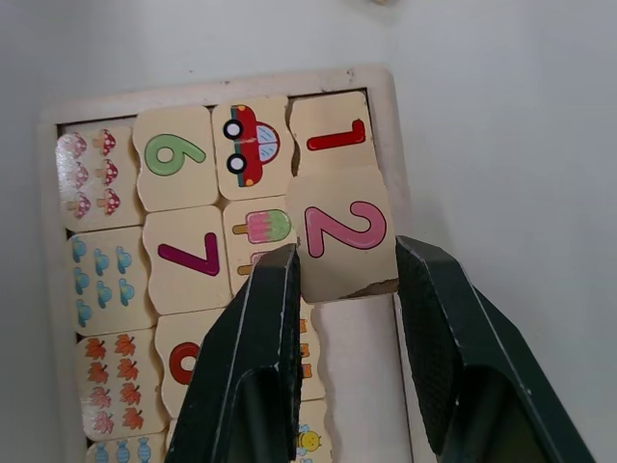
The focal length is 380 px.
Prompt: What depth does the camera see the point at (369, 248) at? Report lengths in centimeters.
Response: I'd estimate 9.5 cm.

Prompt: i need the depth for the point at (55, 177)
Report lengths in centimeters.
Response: Estimated at 13.4 cm.

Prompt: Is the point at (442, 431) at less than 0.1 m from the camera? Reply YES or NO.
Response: YES

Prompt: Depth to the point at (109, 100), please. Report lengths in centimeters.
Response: About 13.6 cm from the camera.

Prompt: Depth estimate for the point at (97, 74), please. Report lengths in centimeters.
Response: Looks like 13.7 cm.

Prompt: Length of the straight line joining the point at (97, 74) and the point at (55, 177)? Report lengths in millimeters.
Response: Just about 40 mm.

